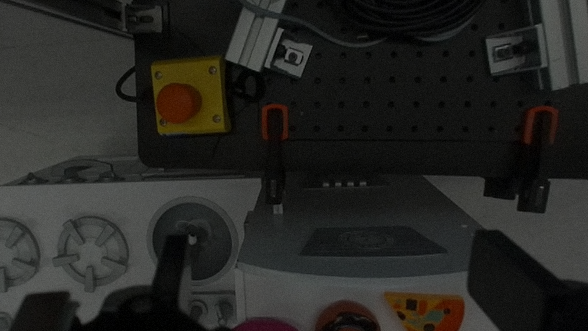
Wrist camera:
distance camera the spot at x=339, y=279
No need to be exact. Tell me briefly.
Close to 44 cm.

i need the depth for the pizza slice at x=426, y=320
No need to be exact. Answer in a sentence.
It's roughly 48 cm from the lens.

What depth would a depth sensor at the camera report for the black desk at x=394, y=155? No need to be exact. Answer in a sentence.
I'd say 58 cm.

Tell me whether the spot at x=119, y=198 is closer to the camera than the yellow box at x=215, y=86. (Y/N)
N

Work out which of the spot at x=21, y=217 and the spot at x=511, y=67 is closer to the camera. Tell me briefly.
the spot at x=511, y=67

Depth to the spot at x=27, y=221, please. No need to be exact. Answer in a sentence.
The spot at x=27, y=221 sits about 90 cm away.

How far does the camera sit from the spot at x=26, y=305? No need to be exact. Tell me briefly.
About 11 cm.

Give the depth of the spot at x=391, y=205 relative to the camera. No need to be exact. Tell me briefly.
Approximately 67 cm.

